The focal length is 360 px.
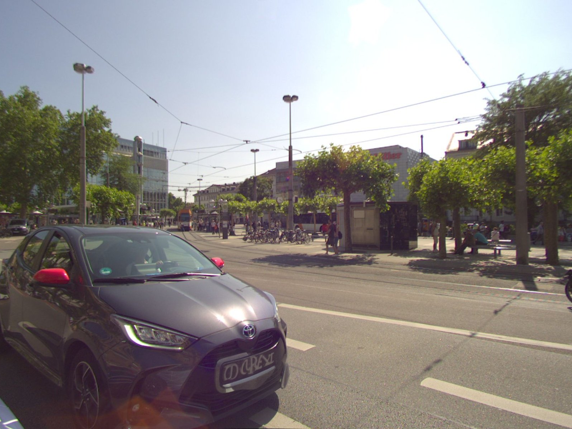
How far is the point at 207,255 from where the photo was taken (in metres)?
21.2

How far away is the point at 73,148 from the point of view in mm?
46508

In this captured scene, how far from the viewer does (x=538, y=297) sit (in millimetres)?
8993

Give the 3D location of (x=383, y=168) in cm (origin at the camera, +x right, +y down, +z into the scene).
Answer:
(504, -231, 1898)

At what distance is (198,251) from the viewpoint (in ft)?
78.3

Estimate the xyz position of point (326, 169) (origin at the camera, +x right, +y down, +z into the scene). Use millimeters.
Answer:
(2063, -2237, 18613)

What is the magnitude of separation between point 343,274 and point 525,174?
8.12 m

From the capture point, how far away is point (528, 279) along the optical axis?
12075 millimetres

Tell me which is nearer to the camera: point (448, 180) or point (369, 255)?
point (448, 180)

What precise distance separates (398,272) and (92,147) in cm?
4349

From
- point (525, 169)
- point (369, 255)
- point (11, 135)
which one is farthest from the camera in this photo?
point (11, 135)

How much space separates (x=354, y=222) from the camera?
21.5 m

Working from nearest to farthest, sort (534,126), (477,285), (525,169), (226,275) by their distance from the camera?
1. (477,285)
2. (226,275)
3. (525,169)
4. (534,126)

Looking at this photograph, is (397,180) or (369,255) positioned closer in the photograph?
(397,180)

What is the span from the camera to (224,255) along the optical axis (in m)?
21.2

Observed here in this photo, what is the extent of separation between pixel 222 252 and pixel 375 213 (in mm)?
10062

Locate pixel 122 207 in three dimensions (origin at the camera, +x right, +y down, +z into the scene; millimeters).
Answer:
(-15700, -638, 33430)

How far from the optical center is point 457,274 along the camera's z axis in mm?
13374

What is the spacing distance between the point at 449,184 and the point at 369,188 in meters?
3.57

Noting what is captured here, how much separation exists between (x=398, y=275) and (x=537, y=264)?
726 cm

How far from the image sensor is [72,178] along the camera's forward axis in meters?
45.5

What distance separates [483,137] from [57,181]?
55974 mm
